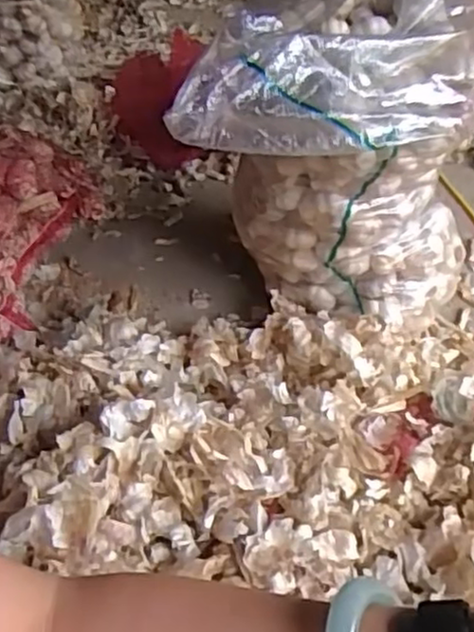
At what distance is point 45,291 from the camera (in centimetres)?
107.3

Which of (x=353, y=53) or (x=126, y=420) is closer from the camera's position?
(x=353, y=53)

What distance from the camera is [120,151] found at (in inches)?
50.26

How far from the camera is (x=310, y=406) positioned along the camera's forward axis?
2.830ft

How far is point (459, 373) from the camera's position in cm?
96.3

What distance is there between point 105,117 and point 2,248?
1.581 ft

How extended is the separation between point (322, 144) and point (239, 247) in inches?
18.75

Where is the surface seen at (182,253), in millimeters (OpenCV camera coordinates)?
(-91, -105, 1145)

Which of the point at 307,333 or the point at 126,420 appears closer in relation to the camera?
the point at 126,420

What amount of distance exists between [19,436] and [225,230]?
50.5 cm

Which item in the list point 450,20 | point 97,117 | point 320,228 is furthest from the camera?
point 97,117

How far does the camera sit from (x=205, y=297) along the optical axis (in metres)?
1.072

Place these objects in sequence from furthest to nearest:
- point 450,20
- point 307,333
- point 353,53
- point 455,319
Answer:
1. point 455,319
2. point 307,333
3. point 450,20
4. point 353,53

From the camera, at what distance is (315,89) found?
0.662m

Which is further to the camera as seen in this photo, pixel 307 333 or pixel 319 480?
pixel 307 333

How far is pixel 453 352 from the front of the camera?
102.5 centimetres

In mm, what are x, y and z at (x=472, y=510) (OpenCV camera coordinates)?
(247, 203, 756)

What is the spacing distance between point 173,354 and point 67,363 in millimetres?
152

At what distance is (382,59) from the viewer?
68.9 centimetres

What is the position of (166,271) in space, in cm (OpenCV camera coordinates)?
(-11.5, -7.4, 112.7)

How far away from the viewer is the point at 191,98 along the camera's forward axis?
0.662 metres

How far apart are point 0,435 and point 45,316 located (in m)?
0.253

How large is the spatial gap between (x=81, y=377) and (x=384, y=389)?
38.2cm
